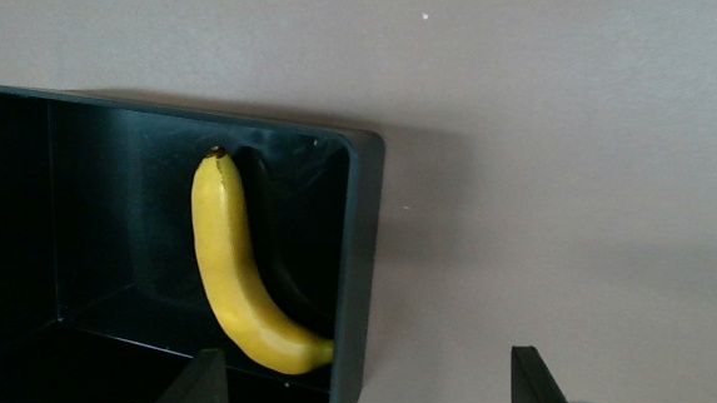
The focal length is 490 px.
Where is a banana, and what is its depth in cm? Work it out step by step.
Pixel: (252, 319)
Endpoints: (193, 182), (298, 374)
Span in pixels = sqrt((298 - 193)^2 + (374 - 182)^2) = 219 px
Actual span ≈ 16.2 cm
Distance = focal length * actual span / span in pixels = 490 * 16.2 / 219 = 36.2 cm
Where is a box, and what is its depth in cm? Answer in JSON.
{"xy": [104, 313], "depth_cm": 43.1}
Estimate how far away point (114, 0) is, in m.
0.377
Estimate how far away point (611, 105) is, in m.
0.312
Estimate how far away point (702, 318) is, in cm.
32.5
